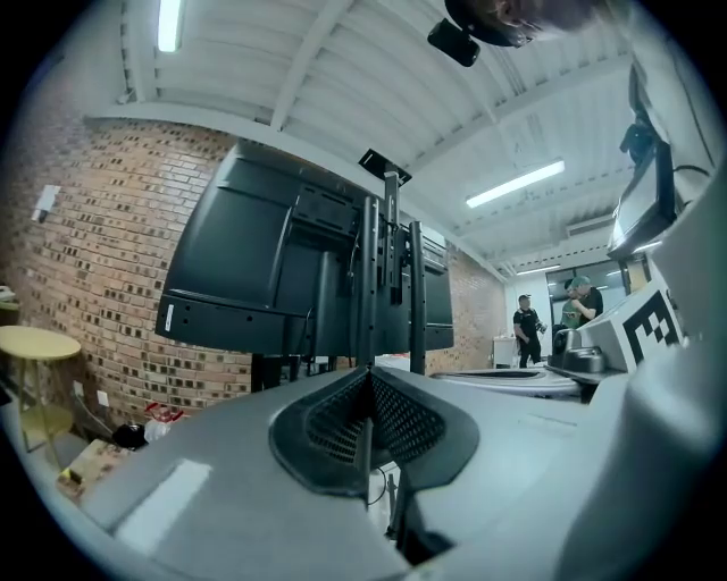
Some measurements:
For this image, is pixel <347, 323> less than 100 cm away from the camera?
Yes.
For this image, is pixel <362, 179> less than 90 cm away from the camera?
No.
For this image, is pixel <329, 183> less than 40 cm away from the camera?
No.
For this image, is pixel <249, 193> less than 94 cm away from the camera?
Yes.
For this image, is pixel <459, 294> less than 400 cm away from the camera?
Yes.
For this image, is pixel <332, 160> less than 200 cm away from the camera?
Yes.
